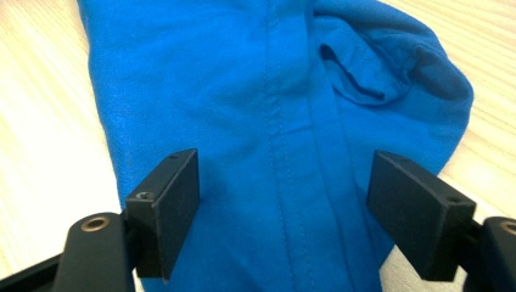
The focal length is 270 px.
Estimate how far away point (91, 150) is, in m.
0.117
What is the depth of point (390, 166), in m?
0.078
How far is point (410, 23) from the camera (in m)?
0.102
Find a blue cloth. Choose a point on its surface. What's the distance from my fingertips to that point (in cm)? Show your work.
Where the fingertips would meet: at (278, 161), depth ~ 11.2 cm
Blue cloth: at (289, 84), depth ~ 10.4 cm
Forward = object depth - fingertip depth = 10.4 - 11.2 = -0.8 cm
Right of the fingertips ~ 0.3 cm
Down from the fingertips ~ -3.1 cm
Straight-line distance = sqrt(forward**2 + right**2 + down**2) = sqrt((-0.8)**2 + 0.3**2 + (-3.1)**2) = 3.2 cm
